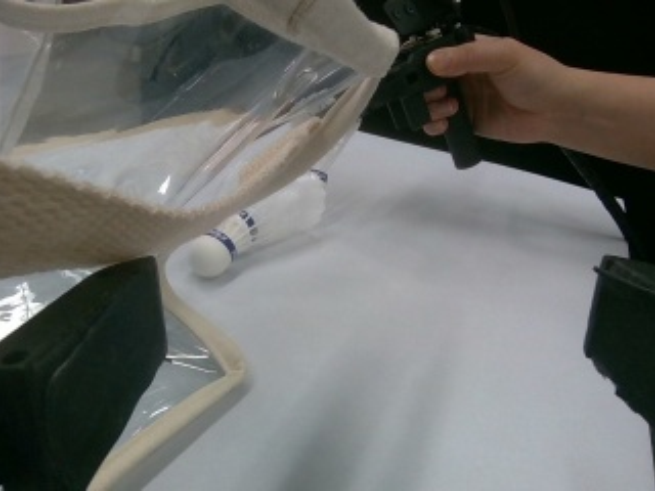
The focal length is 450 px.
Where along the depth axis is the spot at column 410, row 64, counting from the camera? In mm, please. Close to 320 mm.
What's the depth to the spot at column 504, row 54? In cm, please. Roughly 31.8 cm.
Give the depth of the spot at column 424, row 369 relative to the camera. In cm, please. Its depth is about 22.4 cm.
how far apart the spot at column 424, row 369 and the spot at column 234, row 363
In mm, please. 94 mm or so.
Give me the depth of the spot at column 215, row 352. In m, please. The spot at column 215, row 352 sits about 0.211 m away.
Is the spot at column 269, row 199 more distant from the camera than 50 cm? nope
